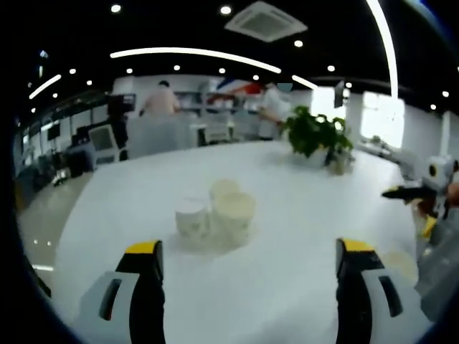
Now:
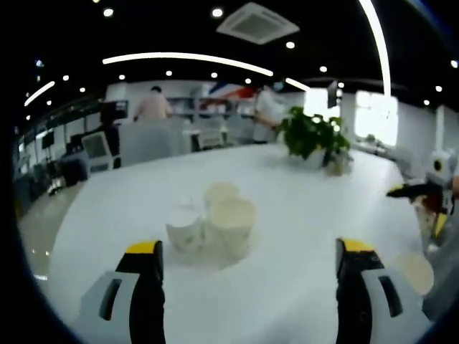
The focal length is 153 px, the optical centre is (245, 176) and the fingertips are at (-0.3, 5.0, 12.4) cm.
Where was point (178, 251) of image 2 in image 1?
[185, 237]
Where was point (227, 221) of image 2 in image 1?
[230, 212]
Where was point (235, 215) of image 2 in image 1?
[237, 207]
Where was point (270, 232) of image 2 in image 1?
[269, 226]
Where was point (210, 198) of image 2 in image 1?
[215, 191]
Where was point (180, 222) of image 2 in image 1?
[188, 211]
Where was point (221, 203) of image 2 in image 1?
[224, 197]
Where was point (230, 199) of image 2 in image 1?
[234, 193]
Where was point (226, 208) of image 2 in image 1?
[230, 201]
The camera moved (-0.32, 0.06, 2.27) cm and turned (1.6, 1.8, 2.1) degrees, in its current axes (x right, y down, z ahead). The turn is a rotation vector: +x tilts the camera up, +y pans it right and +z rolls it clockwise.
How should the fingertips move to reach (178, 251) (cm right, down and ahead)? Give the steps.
Same point in image 1: (185, 237)
Lens distortion: too large to triangulate
Depth by eye ≈ 20.5 cm
Right of the camera ≈ -10.5 cm
Down from the camera ≈ 12.0 cm
From the fingertips = (right, down, depth) - fingertips = (-10.5, 12.0, 20.5) - (-0.3, 5.0, 12.4) = (-10.2, 7.0, 8.1) cm
Between the fingers? no
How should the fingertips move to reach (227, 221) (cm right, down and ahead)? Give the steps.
Same point in image 1: (230, 212)
Lens distortion: small
Without the rotation = (230, 212) rotated by (-1.6, -1.8, -2.1) degrees = (226, 217)
Shift in y = 217 - 221 = -4 px, too small to triangulate
Depth by eye ≈ 20.8 cm
Right of the camera ≈ -2.4 cm
Down from the camera ≈ 6.3 cm
From the fingertips = (right, down, depth) - fingertips = (-2.4, 6.3, 20.8) - (-0.3, 5.0, 12.4) = (-2.1, 1.3, 8.4) cm
Between the fingers? no
